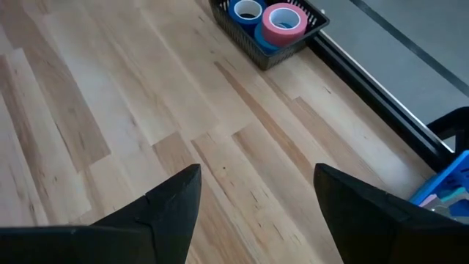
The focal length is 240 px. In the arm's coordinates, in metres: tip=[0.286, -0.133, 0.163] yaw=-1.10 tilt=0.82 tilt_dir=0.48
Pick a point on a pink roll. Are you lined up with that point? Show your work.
Pink roll: pixel (283, 17)
Where the gripper would land if it went straight down: (249, 217)
Offset right in the image ≈ 0.052 m
Offset up in the image ≈ 0.259 m
Image right, in the arm's axes = (cos(yaw), sin(yaw)) = (cos(-1.10), sin(-1.10)) = (0.454, -0.891)
Image up, in the arm's axes = (-sin(yaw), cos(yaw)) = (0.891, 0.454)
Move = offset right × image right + offset up × image up = 0.052 × (0.454, -0.891) + 0.259 × (0.891, 0.454) = (0.254, 0.071) m
Target = tip + move = (0.286, -0.133) + (0.254, 0.071) = (0.540, -0.062) m
Length of the move = √(0.254² + 0.071²) = 0.264 m
Lined up (within 0.02 m)? 0.264 ≥ 0.02, so no
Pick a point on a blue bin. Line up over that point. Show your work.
Blue bin: pixel (456, 178)
Where the gripper would land if it went straight down: (249, 217)
Offset right in the image ≈ 0.232 m
Offset up in the image ≈ 0.038 m
Image right, in the arm's axes = (cos(yaw), sin(yaw)) = (cos(-1.10), sin(-1.10)) = (0.454, -0.891)
Image up, in the arm's axes = (-sin(yaw), cos(yaw)) = (0.891, 0.454)
Move = offset right × image right + offset up × image up = 0.232 × (0.454, -0.891) + 0.038 × (0.891, 0.454) = (0.139, -0.189) m
Target = tip + move = (0.286, -0.133) + (0.139, -0.189) = (0.425, -0.322) m
Length of the move = √(0.139² + (-0.189)²) = 0.235 m
Already lined up (within 0.02 m)? 0.235 ≥ 0.02, so no
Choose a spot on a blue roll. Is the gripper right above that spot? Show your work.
Blue roll: pixel (245, 18)
Where the gripper would land if it went straight down: (249, 217)
Offset right in the image ≈ -0.002 m
Offset up in the image ≈ 0.274 m
Image right, in the arm's axes = (cos(yaw), sin(yaw)) = (cos(-1.10), sin(-1.10)) = (0.454, -0.891)
Image up, in the arm's axes = (-sin(yaw), cos(yaw)) = (0.891, 0.454)
Move = offset right × image right + offset up × image up = -0.002 × (0.454, -0.891) + 0.274 × (0.891, 0.454) = (0.243, 0.126) m
Target = tip + move = (0.286, -0.133) + (0.243, 0.126) = (0.529, -0.007) m
Length of the move = √(0.243² + 0.126²) = 0.274 m
Lined up (within 0.02 m)? 0.274 ≥ 0.02, so no
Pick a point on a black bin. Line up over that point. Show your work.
Black bin: pixel (264, 59)
Where the gripper would land if it went straight down: (249, 217)
Offset right in the image ≈ 0.024 m
Offset up in the image ≈ 0.195 m
Image right, in the arm's axes = (cos(yaw), sin(yaw)) = (cos(-1.10), sin(-1.10)) = (0.454, -0.891)
Image up, in the arm's axes = (-sin(yaw), cos(yaw)) = (0.891, 0.454)
Move = offset right × image right + offset up × image up = 0.024 × (0.454, -0.891) + 0.195 × (0.891, 0.454) = (0.185, 0.067) m
Target = tip + move = (0.286, -0.133) + (0.185, 0.067) = (0.471, -0.066) m
Length of the move = √(0.185² + 0.067²) = 0.197 m
Already lined up (within 0.02 m)? 0.197 ≥ 0.02, so no
